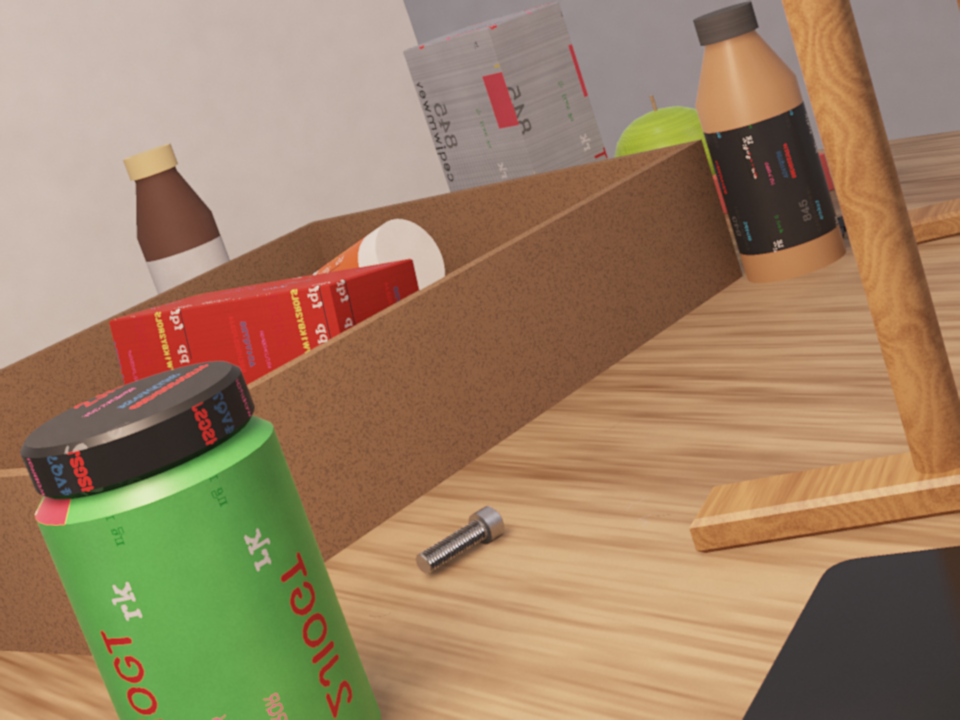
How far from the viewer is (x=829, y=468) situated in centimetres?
54.6

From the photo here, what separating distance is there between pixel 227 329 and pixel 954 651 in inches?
16.16

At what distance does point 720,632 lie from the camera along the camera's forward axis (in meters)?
0.484

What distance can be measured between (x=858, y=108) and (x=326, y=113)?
99.7 cm

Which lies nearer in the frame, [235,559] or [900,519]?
[235,559]

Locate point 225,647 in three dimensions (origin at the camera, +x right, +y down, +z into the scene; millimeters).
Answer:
(-67, 75, 447)

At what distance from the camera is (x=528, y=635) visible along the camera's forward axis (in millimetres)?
527

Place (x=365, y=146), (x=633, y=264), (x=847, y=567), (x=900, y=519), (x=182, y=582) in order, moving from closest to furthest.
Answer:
(x=182, y=582), (x=847, y=567), (x=900, y=519), (x=633, y=264), (x=365, y=146)

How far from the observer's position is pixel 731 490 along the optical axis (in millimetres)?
556

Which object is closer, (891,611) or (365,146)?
(891,611)

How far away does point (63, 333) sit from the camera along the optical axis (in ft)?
4.294

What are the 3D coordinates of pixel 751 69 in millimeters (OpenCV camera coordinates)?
(132, -141, 830)

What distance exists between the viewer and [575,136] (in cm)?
106.9

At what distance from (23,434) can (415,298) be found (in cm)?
29.5

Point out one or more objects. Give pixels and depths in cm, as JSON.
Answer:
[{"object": "jar", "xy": [193, 555], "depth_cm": 44.1}]

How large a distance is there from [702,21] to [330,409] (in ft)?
0.982

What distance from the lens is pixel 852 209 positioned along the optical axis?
49.5 centimetres

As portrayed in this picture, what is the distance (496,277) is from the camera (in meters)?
0.748
